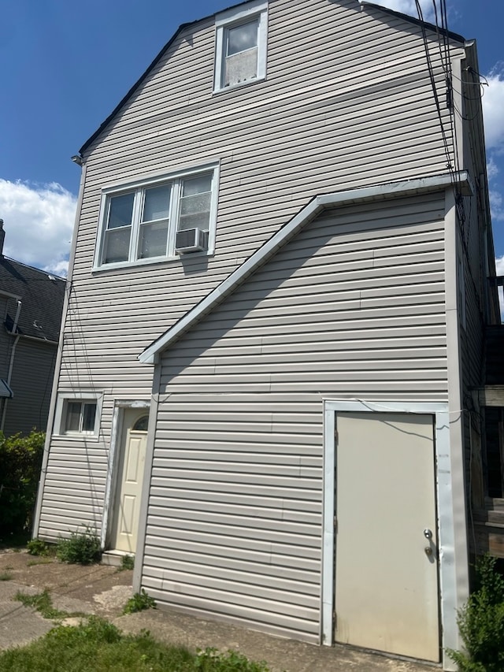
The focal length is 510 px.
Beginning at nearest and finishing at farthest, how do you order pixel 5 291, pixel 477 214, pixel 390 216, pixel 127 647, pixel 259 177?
pixel 127 647 → pixel 390 216 → pixel 259 177 → pixel 477 214 → pixel 5 291

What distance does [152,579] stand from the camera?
634cm

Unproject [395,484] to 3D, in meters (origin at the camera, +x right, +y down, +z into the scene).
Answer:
(1.47, 1.52, 5.21)

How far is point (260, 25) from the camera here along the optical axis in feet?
31.7

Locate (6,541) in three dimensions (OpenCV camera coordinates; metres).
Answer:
(-4.59, 3.85, 9.55)

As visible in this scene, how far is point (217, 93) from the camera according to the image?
9.68 metres

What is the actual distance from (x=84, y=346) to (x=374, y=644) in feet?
23.9

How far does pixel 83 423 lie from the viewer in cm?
969

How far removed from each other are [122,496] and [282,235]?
5458 millimetres

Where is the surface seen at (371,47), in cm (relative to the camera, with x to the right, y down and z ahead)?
(195, -471, 834)

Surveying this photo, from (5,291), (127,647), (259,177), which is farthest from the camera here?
(5,291)

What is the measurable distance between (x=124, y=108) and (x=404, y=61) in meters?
5.85

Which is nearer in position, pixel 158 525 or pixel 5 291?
pixel 158 525

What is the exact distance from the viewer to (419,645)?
4.75 metres

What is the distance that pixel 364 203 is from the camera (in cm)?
600

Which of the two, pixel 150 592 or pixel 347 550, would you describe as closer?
pixel 347 550

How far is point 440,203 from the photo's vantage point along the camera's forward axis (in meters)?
5.59

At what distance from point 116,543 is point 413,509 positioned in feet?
18.4

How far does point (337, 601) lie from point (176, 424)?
286 cm

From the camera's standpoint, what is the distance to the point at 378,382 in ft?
18.2

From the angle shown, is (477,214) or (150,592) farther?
(477,214)

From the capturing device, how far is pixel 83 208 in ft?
35.5

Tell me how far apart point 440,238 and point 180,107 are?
21.8 feet
